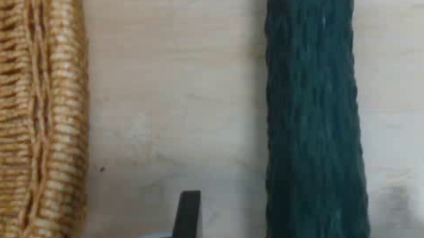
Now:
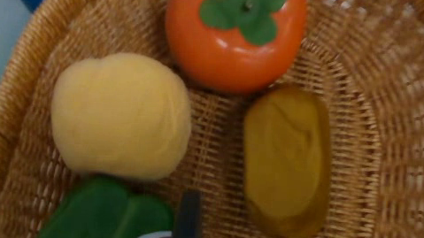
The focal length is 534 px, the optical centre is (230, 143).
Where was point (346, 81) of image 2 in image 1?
out of view
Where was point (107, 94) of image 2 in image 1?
out of view
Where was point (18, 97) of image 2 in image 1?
out of view
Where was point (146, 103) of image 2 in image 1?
out of view
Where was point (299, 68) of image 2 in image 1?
out of view
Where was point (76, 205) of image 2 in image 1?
out of view
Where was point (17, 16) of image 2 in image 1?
out of view
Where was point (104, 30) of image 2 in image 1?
out of view
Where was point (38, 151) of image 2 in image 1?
out of view
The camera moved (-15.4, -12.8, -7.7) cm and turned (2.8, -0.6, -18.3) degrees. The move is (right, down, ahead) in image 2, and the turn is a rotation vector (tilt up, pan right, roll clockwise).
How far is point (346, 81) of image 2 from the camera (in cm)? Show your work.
In image 1: out of view, so can't triangulate
Estimated depth ~ 35.8 cm
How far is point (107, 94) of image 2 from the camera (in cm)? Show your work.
In image 1: out of view, so can't triangulate
Estimated depth ~ 28.5 cm
